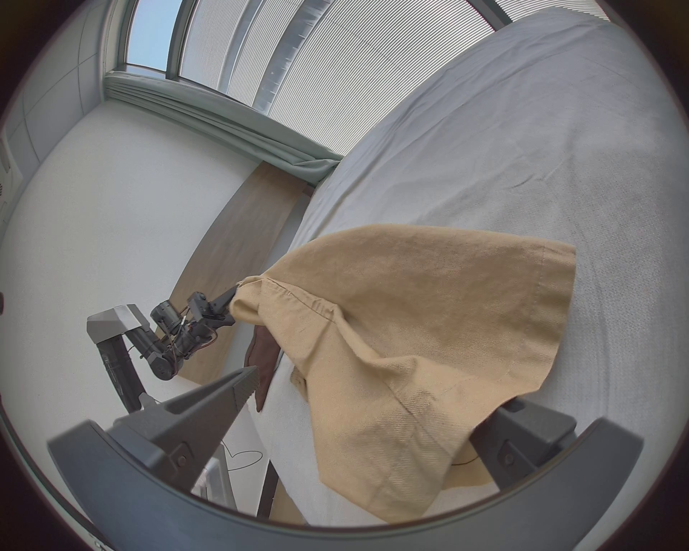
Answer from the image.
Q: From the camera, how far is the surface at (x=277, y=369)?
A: 450 mm.
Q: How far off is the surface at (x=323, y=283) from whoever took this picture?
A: 231 mm.
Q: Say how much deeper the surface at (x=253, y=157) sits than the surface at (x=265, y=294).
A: 901 mm.
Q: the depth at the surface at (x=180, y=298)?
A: 756 mm.
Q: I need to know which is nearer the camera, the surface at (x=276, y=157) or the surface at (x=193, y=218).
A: The surface at (x=193, y=218).
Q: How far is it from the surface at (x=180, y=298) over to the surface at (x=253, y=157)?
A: 1098 mm.
